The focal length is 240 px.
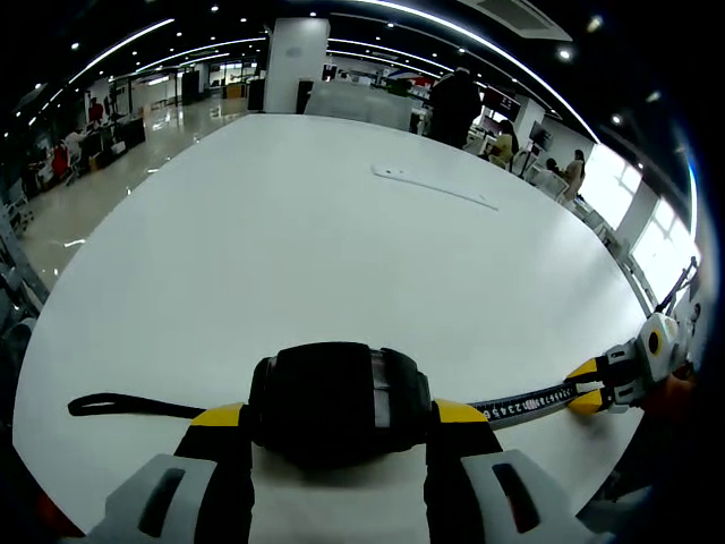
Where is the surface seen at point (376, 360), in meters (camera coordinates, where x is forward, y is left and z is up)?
(0.087, -0.010, -0.027)

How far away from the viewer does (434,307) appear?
0.215 metres

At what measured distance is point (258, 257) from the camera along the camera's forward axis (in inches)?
8.70

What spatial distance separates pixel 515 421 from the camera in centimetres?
14.7

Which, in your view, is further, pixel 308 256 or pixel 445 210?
pixel 445 210

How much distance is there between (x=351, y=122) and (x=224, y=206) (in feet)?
2.122

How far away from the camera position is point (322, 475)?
11.5 centimetres

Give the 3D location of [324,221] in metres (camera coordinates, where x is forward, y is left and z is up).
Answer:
(0.273, 0.030, 0.077)

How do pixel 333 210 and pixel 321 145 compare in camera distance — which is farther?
pixel 321 145

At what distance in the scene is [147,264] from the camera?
0.191 meters

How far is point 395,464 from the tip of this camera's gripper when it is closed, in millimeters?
64

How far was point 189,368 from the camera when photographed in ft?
0.466

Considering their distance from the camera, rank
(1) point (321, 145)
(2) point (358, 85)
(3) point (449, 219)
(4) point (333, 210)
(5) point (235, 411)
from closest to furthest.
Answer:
(5) point (235, 411)
(4) point (333, 210)
(3) point (449, 219)
(1) point (321, 145)
(2) point (358, 85)

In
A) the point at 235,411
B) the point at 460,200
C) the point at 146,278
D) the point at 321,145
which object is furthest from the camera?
the point at 321,145

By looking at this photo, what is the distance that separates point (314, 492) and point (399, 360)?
10.6 centimetres

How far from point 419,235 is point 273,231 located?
17.5cm

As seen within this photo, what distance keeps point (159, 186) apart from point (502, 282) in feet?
1.823

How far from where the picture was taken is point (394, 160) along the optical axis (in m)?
0.463

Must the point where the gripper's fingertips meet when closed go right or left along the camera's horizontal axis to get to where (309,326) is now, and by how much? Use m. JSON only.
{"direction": "left", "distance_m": 0.035}

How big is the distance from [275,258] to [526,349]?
0.275 meters

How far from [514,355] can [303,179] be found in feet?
1.191

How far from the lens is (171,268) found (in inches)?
7.69

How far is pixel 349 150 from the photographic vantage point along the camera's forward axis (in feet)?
1.519

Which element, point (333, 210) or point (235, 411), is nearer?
point (235, 411)

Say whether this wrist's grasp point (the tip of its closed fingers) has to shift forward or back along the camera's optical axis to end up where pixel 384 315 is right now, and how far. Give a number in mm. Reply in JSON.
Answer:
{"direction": "forward", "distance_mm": 86}

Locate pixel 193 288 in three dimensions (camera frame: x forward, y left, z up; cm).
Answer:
(18.6, 14.4, -0.1)

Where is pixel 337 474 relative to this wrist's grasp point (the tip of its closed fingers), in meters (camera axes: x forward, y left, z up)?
(0.001, 0.012, -0.058)
